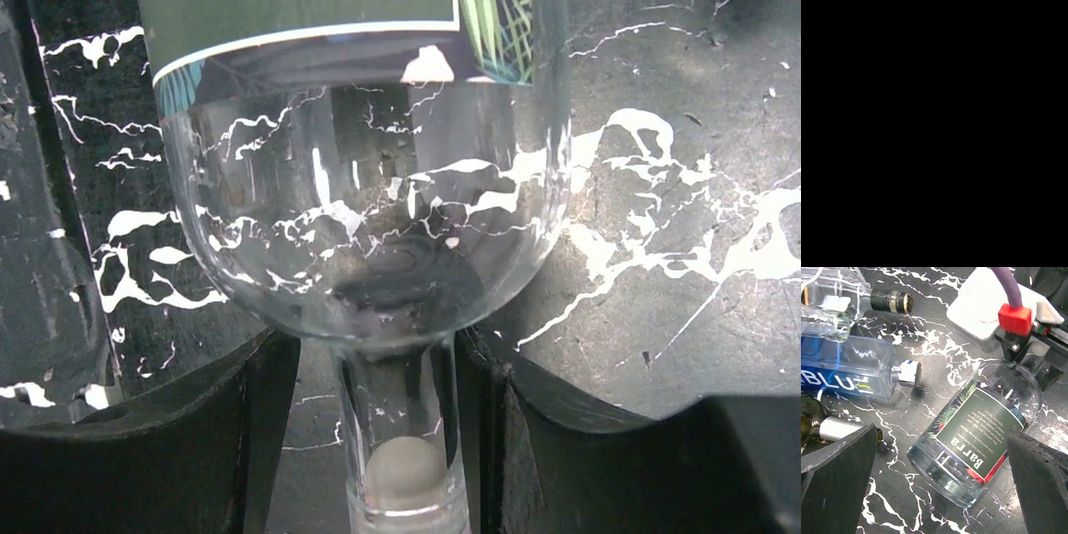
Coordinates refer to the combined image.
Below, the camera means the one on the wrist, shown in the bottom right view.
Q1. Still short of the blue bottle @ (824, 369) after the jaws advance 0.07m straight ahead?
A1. yes

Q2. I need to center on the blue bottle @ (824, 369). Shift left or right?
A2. left

